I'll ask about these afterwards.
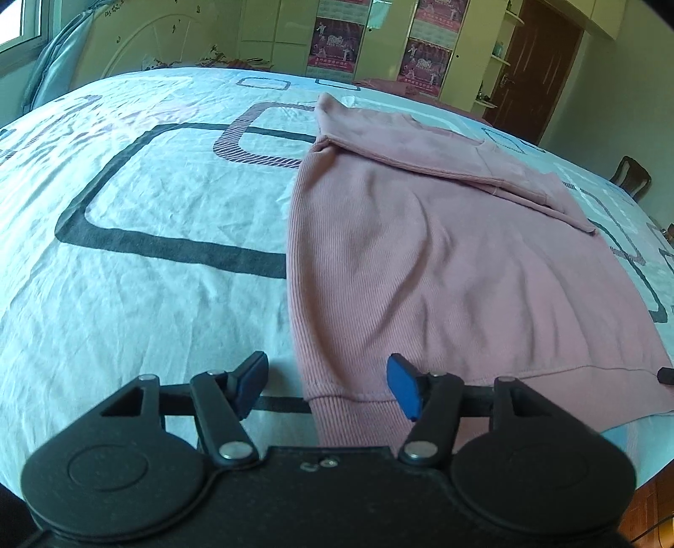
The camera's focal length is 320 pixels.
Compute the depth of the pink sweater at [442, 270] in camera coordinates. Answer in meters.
The camera is 0.228 metres from the pink sweater at [442, 270].
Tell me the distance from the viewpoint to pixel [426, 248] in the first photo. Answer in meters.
The camera is 0.244 metres from pixel [426, 248] in the first photo.
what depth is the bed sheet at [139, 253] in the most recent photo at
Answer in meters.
Close to 0.181 metres.
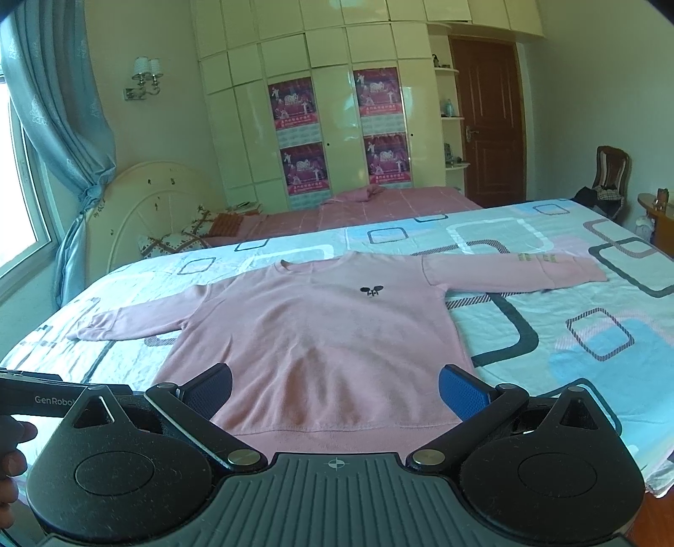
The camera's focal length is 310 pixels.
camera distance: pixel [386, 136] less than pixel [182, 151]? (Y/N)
N.
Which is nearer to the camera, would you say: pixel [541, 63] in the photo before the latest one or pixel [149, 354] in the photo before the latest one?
That's pixel [149, 354] in the photo before the latest one.
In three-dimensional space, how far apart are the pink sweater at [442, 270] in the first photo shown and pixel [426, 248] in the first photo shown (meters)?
About 0.025 metres apart.
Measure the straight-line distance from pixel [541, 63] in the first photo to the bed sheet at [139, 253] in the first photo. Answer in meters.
It's about 3.898 metres.
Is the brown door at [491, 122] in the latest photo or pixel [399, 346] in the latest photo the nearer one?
The closer one is pixel [399, 346] in the latest photo.
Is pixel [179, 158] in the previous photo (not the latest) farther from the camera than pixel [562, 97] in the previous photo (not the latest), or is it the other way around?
Pixel [562, 97] in the previous photo (not the latest), by depth.
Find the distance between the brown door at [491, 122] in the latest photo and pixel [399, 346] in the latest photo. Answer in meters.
Looks like 3.485 metres.
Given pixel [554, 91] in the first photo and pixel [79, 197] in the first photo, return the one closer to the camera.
I'd say pixel [79, 197] in the first photo.
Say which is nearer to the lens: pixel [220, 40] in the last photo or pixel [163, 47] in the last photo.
I'd say pixel [163, 47] in the last photo.
